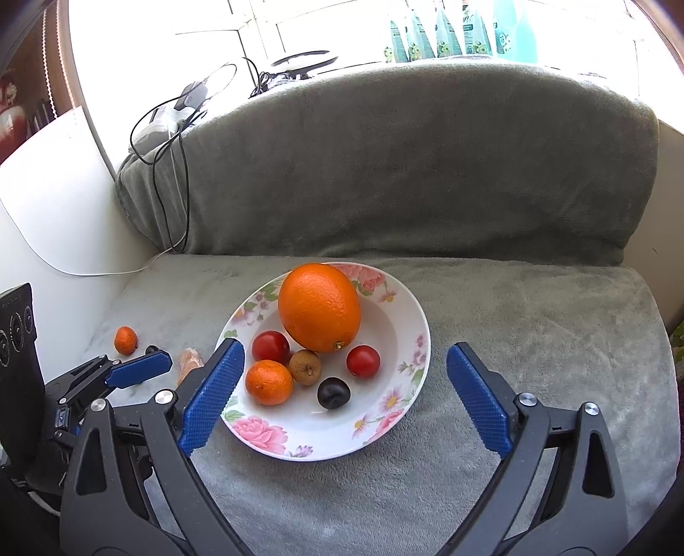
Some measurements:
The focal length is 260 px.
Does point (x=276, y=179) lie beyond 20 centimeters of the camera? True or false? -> true
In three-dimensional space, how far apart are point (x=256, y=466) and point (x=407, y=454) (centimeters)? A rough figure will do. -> 11
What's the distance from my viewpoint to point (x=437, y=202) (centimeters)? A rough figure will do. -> 25
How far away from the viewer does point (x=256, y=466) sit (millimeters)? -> 151
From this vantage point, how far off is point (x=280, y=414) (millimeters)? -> 173
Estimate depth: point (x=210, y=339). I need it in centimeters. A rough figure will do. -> 26
